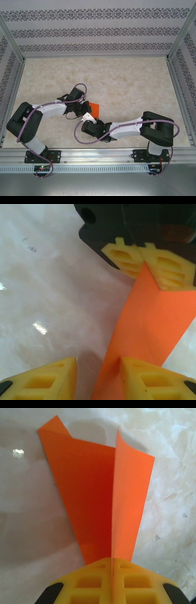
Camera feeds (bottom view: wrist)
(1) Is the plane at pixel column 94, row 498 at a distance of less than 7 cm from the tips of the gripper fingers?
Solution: Yes
